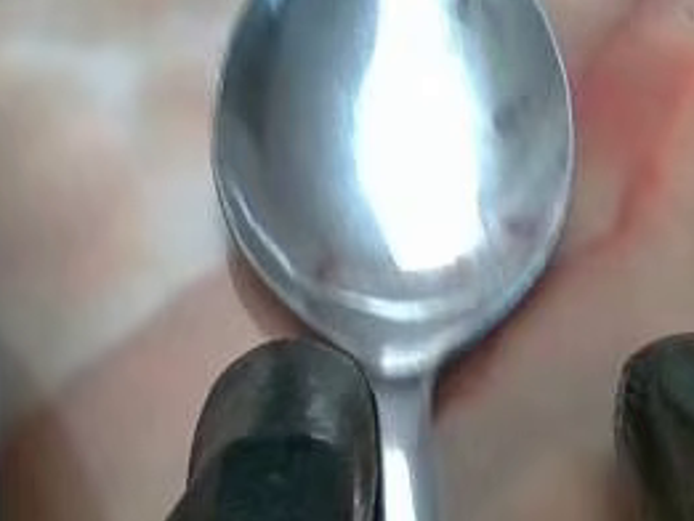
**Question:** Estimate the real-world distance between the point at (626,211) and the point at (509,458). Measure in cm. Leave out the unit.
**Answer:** 3.2

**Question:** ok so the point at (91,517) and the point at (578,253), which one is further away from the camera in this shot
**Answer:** point at (578,253)

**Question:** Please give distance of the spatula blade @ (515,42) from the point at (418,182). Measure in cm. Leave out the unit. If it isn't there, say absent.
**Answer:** absent

